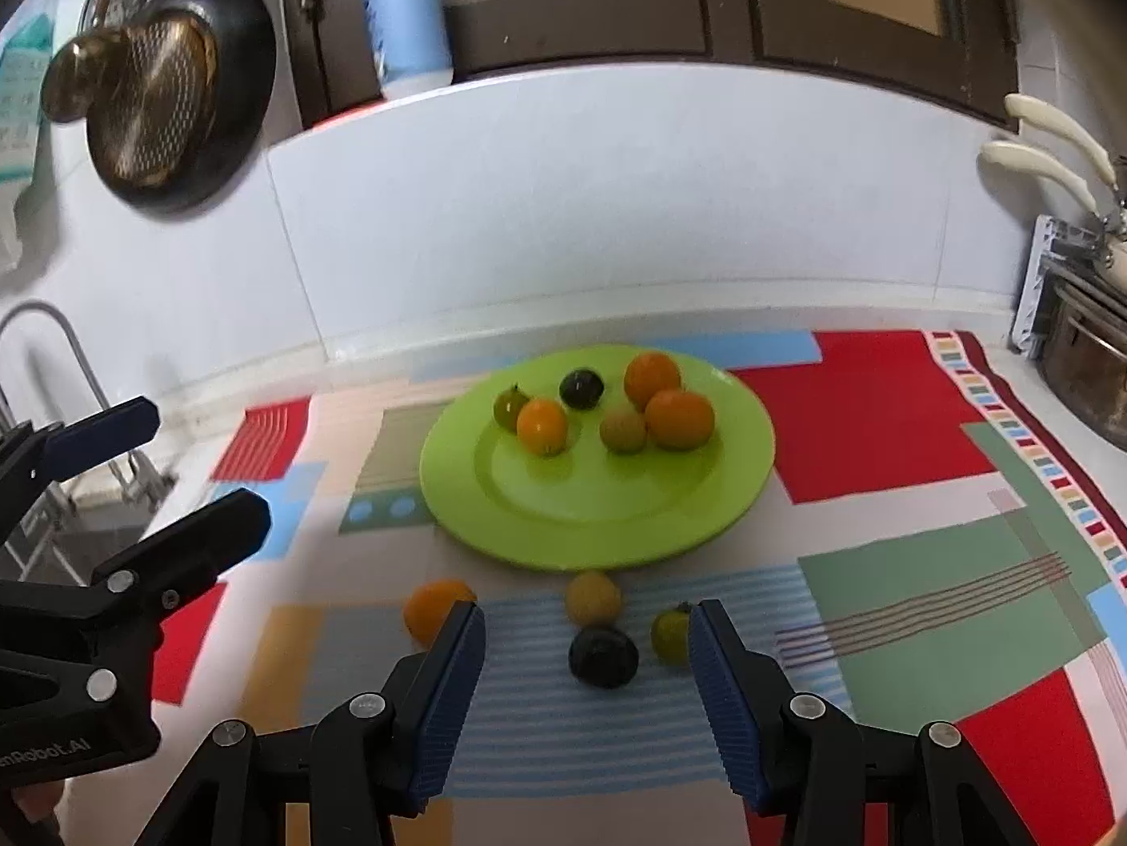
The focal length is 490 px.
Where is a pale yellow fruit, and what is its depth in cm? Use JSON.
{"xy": [593, 597], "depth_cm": 20.6}
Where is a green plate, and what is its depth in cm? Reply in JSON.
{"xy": [579, 521], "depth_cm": 26.3}
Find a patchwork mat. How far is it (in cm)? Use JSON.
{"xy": [899, 609], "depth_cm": 20.0}
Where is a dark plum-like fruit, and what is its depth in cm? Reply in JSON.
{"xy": [602, 655], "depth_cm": 18.2}
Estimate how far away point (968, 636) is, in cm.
17.9
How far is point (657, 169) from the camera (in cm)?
31.2
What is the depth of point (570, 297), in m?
0.378
